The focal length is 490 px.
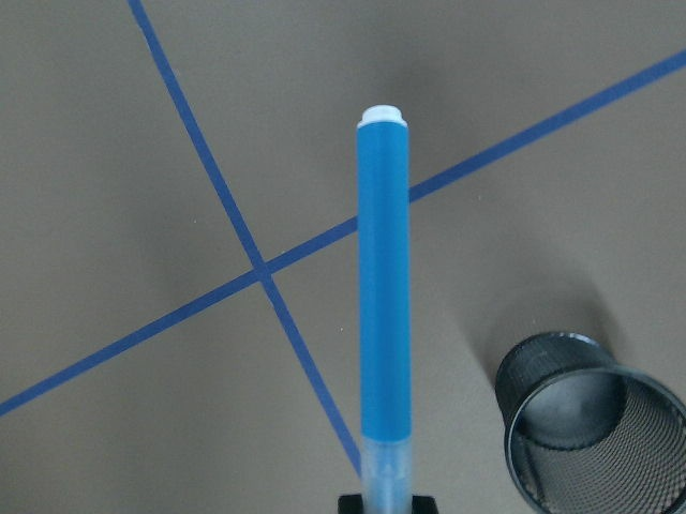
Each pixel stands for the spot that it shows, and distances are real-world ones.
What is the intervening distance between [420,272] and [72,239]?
0.956 feet

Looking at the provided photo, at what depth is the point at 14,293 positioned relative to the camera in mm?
432

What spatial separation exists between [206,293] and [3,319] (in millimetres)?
198

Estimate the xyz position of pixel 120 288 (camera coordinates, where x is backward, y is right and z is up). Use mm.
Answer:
(-409, -184, -28)

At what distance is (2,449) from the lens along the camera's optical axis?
0.444 meters

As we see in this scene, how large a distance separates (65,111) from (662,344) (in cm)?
48.3

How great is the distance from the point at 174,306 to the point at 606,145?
1.113ft

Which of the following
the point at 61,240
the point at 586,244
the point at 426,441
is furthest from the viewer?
the point at 61,240

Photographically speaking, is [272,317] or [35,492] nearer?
[272,317]

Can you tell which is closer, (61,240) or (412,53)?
(412,53)

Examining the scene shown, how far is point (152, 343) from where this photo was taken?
0.405m

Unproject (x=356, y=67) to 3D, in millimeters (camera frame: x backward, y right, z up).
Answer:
(-360, 10, 136)

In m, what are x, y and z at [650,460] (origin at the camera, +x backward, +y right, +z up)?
(-0.275, 0.171, -0.115)

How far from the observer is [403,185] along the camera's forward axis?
13.4cm

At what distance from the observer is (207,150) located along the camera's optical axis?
1.268 feet

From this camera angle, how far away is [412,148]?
354 millimetres

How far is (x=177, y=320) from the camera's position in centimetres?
39.9

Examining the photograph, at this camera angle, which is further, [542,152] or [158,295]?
[158,295]

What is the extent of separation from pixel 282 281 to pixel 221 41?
0.190 m

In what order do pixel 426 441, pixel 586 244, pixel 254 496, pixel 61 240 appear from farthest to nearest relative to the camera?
pixel 61 240 → pixel 254 496 → pixel 426 441 → pixel 586 244

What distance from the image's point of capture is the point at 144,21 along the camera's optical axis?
391 mm

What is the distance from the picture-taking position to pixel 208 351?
15.55 inches

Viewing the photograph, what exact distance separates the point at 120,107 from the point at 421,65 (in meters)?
0.241
